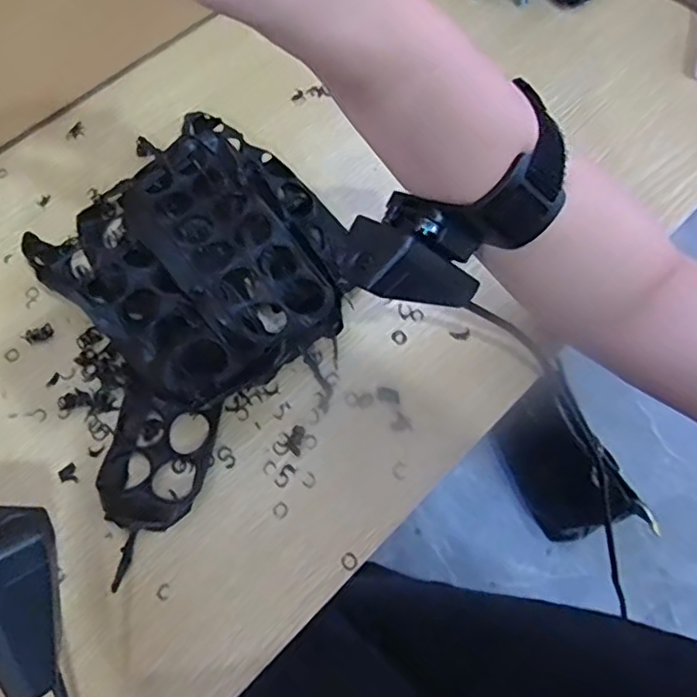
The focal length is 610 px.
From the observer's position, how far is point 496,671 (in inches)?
19.02

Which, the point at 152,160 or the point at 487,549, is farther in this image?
the point at 487,549

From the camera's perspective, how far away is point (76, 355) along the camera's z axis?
381mm

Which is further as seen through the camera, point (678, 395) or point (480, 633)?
point (480, 633)

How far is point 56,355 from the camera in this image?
38.1cm

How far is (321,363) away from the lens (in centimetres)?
37.8

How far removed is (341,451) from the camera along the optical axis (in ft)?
1.186

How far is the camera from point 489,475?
1.082 m

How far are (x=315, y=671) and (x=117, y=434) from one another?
23.1 cm

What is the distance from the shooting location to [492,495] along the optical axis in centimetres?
107.7

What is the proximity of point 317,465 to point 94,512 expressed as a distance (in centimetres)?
13.0

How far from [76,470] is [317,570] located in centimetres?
15.1

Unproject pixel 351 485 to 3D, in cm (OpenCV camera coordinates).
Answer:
(0.1, 7.9, 35.5)

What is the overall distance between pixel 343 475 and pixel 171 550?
10.4cm

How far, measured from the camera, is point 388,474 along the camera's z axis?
0.357 m

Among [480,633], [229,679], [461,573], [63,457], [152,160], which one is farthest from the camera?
[461,573]

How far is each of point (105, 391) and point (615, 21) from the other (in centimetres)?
49.4

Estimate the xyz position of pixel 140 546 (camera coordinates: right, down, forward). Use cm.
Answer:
(-11.5, 10.9, 33.7)

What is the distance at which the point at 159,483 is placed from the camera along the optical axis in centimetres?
35.0

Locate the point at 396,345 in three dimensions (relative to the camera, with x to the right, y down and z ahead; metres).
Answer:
(0.031, -0.003, 0.388)

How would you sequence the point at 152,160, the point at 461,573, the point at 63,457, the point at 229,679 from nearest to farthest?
1. the point at 229,679
2. the point at 63,457
3. the point at 152,160
4. the point at 461,573

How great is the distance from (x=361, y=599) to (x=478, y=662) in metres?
0.102

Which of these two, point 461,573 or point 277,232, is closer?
point 277,232
